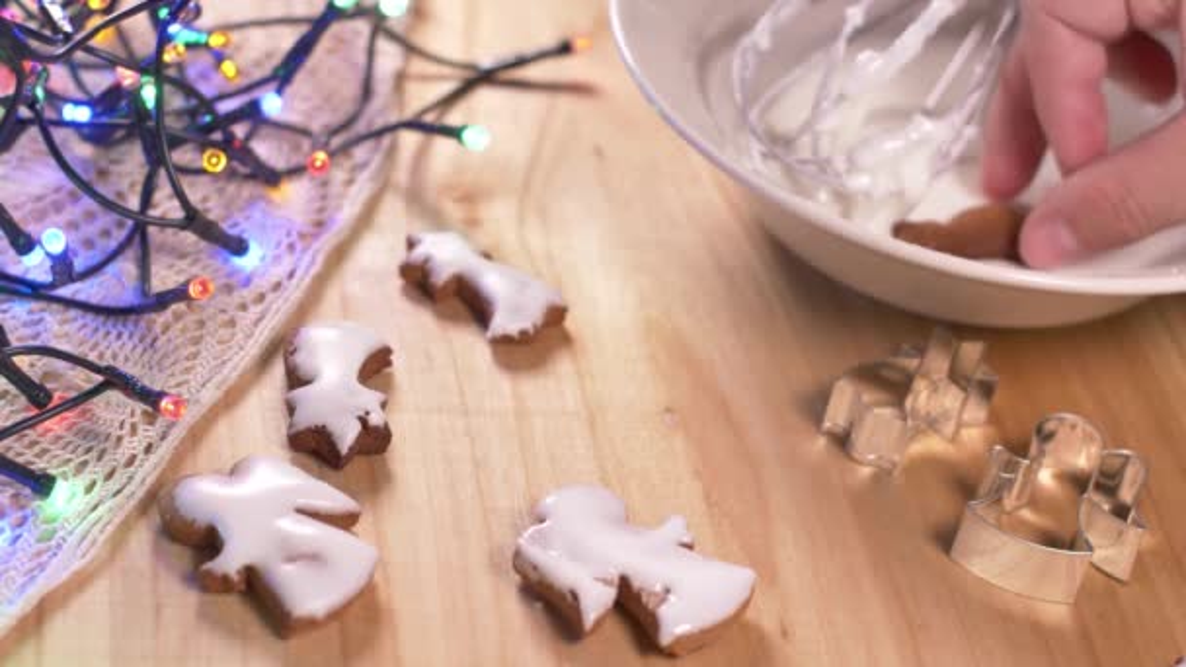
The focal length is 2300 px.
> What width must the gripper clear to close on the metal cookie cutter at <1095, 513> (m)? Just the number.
0.049
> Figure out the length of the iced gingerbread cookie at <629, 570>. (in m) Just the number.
0.053
